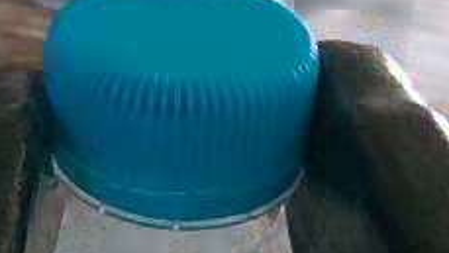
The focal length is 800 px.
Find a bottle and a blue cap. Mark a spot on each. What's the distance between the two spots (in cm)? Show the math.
Bottle: pixel (181, 140), depth ≈ 7.8 cm
Blue cap: pixel (177, 81), depth ≈ 7.8 cm
Offset in the image plane ≈ 0.6 cm
Depth offset = 7.8 - 7.8 = 0.0 cm
Straight-line distance = sqrt(offset in the image plane^2 + depth offset^2) = sqrt(0.6^2 + 0.0^2) = 0.6 cm
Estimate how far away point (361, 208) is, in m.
0.070
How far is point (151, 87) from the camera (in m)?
0.078
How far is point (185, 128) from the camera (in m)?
0.077
